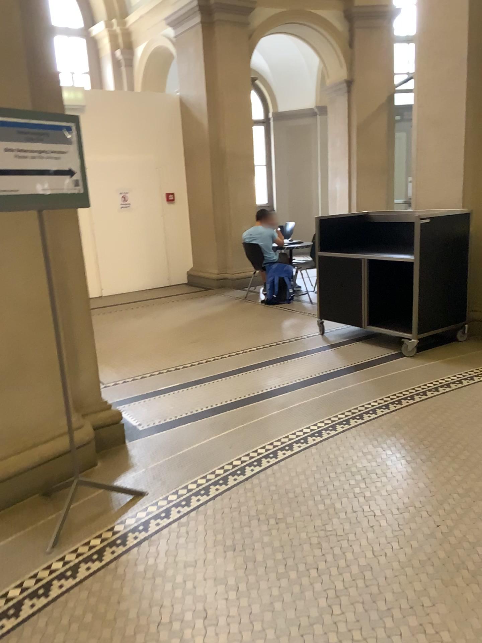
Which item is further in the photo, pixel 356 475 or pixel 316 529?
pixel 356 475

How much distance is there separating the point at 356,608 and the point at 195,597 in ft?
1.88

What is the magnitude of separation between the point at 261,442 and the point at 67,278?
57.3 inches

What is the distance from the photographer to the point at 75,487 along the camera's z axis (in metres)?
2.76

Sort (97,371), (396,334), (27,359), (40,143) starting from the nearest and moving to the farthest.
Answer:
(40,143)
(27,359)
(97,371)
(396,334)

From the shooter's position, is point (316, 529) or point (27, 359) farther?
point (27, 359)

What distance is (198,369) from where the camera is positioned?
4.62m

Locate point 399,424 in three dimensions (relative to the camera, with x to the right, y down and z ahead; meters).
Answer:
(0.97, 0.64, 3.29)

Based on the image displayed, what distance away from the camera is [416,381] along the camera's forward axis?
3988 millimetres

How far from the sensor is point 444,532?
7.35 ft

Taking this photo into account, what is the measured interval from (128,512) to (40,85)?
2.20 metres

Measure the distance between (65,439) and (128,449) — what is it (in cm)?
42

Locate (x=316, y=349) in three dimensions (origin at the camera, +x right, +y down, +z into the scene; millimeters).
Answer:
(688, 273, 4953)

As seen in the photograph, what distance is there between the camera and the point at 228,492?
2.63m

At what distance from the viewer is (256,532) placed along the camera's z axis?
2309mm

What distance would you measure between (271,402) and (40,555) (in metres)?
1.92

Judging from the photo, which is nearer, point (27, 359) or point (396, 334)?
point (27, 359)

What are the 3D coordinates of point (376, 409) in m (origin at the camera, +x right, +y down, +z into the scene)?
(0.89, 0.59, 3.53)

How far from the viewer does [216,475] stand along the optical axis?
280 cm

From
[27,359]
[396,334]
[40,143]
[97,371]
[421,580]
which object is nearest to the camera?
[421,580]

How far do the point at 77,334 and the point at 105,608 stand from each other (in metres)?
1.58

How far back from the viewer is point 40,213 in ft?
8.87

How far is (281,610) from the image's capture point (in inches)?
73.5
